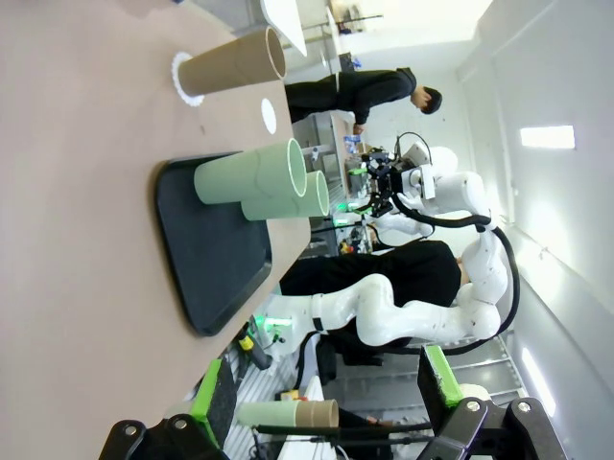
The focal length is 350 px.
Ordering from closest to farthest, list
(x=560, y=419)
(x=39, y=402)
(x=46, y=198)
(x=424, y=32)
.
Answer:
(x=39, y=402) < (x=46, y=198) < (x=560, y=419) < (x=424, y=32)

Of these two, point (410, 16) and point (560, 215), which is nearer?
point (560, 215)

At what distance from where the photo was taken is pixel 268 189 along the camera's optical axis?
0.486 meters

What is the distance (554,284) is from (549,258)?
0.848 feet

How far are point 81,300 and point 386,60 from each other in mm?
4623

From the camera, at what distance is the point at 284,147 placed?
1.541 ft

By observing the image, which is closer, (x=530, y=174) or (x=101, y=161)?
(x=101, y=161)

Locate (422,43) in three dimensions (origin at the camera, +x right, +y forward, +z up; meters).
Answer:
(1.427, 3.662, 2.357)

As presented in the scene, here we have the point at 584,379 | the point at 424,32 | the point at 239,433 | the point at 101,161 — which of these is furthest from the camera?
the point at 424,32

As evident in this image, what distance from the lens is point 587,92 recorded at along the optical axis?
5.830 ft

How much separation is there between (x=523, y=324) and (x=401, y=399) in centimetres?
164.4

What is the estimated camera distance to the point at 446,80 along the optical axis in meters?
4.519

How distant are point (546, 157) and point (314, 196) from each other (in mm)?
3033

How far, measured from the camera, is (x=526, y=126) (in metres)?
2.892

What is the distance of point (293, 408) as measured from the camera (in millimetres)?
785

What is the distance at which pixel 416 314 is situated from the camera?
0.935 meters

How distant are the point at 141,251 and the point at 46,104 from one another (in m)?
0.207

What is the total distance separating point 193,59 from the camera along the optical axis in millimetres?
485

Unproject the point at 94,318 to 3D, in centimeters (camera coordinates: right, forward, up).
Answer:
(-21.4, 30.4, -8.3)

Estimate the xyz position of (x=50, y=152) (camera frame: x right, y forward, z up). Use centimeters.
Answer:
(-24.5, 26.6, 8.0)

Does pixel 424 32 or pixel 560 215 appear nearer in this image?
pixel 560 215

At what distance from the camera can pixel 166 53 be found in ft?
1.515

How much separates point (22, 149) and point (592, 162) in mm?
2943
